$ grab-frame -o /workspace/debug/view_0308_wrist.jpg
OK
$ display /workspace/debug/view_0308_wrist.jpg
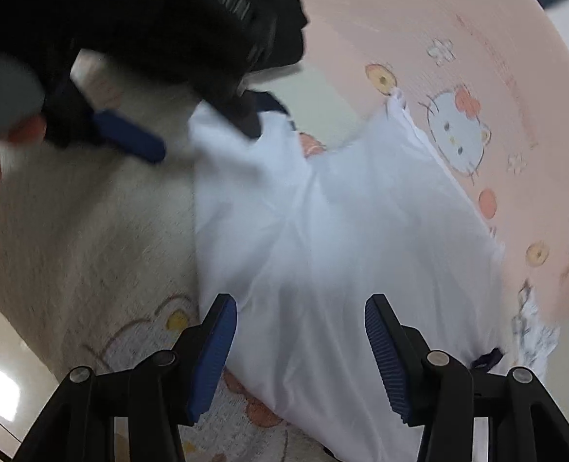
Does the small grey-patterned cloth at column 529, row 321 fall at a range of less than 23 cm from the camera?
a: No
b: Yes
a

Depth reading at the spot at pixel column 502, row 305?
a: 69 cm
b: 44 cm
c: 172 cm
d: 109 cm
b

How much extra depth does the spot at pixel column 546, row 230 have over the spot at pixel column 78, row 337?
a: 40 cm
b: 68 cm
a

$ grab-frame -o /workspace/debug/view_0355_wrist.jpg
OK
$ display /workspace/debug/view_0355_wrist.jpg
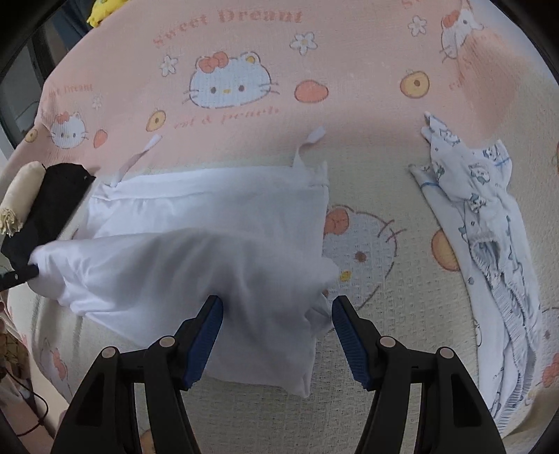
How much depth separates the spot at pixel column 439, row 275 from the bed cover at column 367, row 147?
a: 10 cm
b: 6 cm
a

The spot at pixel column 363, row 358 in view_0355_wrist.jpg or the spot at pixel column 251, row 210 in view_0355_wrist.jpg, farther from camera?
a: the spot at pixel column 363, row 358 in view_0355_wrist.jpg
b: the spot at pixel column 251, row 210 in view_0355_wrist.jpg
b

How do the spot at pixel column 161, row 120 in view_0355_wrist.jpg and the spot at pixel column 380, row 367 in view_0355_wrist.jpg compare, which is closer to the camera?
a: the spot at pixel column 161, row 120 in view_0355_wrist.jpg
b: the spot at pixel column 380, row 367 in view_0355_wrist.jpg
b

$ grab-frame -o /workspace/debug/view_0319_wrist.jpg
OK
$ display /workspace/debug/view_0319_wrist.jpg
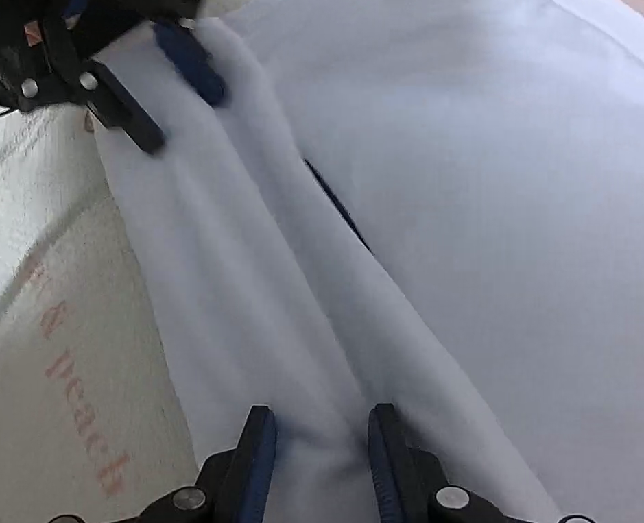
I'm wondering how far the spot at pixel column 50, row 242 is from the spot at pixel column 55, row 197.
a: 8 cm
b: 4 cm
b

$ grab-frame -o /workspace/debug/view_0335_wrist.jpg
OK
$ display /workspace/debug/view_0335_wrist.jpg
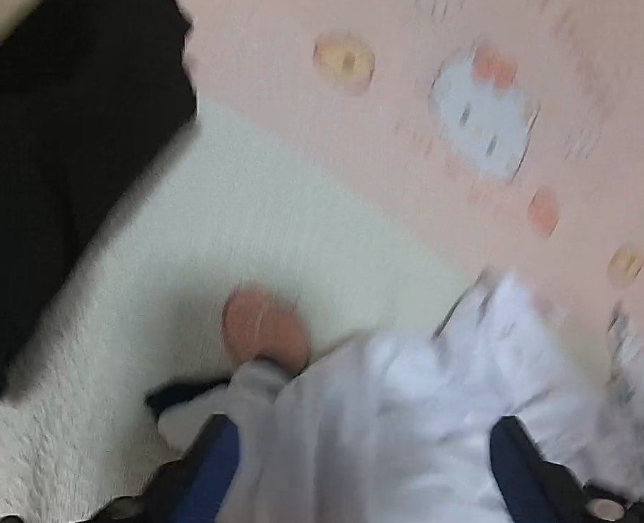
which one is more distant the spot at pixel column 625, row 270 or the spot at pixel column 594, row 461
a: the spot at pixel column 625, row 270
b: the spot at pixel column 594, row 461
a

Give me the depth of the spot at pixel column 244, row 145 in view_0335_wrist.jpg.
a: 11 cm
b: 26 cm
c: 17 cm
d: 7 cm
b

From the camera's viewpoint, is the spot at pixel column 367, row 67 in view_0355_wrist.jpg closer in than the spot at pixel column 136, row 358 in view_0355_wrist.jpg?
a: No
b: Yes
a

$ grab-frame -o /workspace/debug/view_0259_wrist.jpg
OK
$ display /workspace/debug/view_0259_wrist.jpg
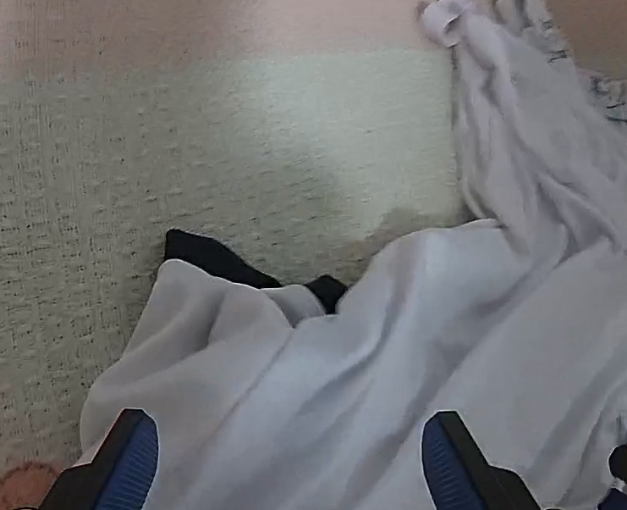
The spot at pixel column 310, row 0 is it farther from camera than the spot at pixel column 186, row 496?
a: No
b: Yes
b

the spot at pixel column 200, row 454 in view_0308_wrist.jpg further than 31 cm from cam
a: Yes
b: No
b

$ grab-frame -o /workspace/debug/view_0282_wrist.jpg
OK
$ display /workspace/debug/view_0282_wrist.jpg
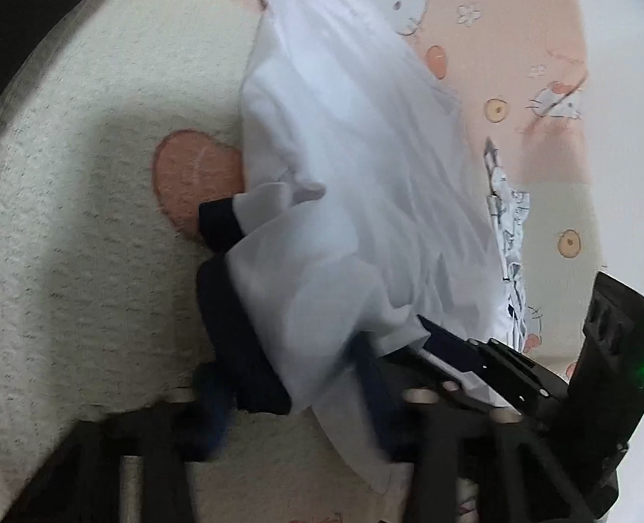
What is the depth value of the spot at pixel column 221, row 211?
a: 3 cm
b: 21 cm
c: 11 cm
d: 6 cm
c

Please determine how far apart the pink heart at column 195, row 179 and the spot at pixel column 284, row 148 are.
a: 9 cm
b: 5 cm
b

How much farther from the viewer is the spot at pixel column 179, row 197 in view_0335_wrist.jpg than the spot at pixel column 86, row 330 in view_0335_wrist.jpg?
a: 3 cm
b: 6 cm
b

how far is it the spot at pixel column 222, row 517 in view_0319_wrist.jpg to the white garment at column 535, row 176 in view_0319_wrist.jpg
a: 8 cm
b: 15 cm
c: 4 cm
b

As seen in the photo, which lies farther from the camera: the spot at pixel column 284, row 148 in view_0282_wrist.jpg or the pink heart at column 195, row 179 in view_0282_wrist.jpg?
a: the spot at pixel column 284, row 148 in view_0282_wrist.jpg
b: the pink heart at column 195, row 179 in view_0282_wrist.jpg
a

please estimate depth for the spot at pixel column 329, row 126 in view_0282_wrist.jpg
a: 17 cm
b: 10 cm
a

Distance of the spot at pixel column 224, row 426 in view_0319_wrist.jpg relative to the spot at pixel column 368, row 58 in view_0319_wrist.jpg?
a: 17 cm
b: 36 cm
a

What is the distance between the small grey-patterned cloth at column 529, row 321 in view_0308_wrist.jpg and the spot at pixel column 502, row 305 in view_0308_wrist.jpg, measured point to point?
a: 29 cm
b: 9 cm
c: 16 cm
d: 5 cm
c

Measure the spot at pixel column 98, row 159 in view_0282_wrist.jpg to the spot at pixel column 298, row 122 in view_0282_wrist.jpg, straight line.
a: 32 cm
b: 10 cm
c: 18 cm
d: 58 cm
b

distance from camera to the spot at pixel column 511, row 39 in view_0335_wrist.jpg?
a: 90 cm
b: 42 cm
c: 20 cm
b

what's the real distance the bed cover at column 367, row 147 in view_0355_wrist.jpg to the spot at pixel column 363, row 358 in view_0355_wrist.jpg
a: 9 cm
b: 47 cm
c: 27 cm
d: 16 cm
c

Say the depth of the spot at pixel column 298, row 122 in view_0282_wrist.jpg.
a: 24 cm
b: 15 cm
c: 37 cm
b

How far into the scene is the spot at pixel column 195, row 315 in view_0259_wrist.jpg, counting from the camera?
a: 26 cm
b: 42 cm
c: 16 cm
c

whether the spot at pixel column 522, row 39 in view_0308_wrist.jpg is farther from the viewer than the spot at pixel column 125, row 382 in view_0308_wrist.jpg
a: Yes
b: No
a

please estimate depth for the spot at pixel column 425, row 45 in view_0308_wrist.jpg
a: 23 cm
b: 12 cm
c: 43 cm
c

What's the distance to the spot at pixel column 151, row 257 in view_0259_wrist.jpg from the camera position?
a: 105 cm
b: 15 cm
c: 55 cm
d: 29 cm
b

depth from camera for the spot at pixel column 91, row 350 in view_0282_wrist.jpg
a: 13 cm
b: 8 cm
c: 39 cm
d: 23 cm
b

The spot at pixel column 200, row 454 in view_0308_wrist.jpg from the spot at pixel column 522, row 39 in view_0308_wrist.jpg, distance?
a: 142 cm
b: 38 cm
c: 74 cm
c

